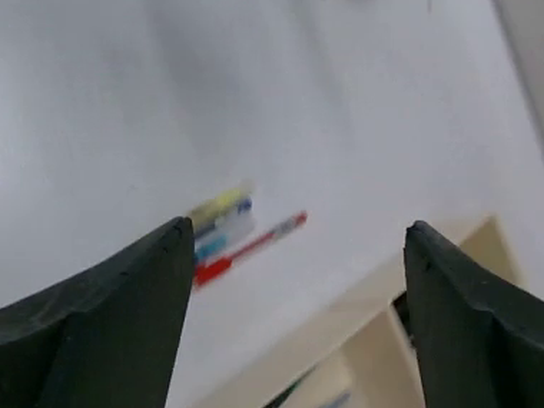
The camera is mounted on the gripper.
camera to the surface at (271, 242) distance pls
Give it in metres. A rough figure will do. That's 0.45m.
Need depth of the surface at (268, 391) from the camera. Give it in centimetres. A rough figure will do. 36cm.
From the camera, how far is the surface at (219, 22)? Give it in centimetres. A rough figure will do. I'd estimate 46cm.
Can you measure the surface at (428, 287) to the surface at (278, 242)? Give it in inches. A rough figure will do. Looks like 13in.
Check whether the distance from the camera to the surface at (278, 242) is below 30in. Yes
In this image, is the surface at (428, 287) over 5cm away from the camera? Yes
